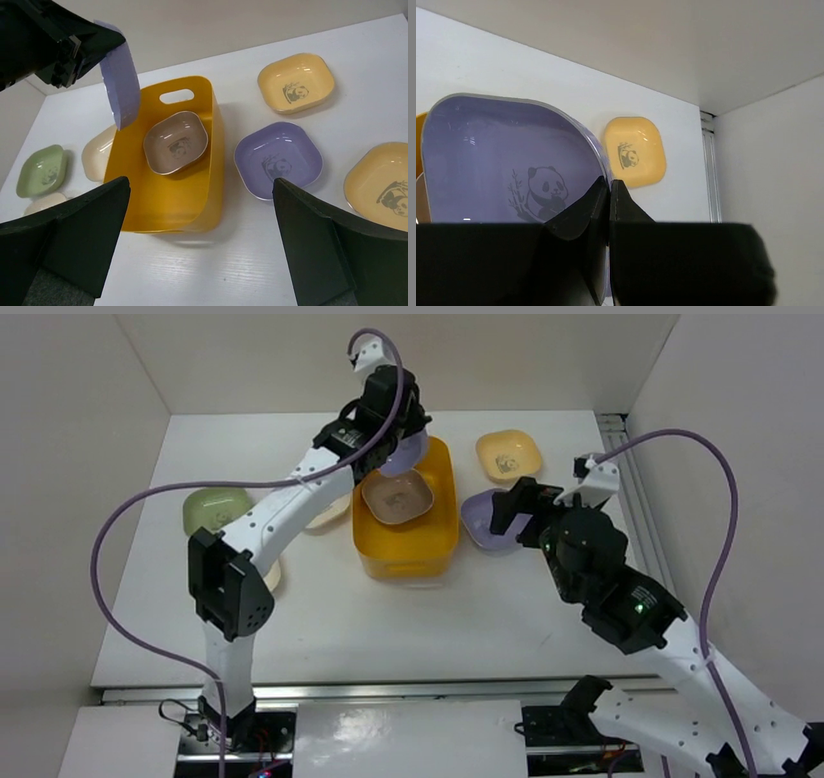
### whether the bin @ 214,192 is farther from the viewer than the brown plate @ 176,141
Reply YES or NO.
NO

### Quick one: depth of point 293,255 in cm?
Approximately 11.2 centimeters.

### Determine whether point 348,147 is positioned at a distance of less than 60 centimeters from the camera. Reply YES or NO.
YES

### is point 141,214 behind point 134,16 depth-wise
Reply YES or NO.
NO

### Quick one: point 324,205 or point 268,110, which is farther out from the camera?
That's point 268,110.

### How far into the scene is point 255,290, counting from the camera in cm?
Estimated at 39.7 centimeters.

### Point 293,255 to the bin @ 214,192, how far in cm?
~30.0 centimeters

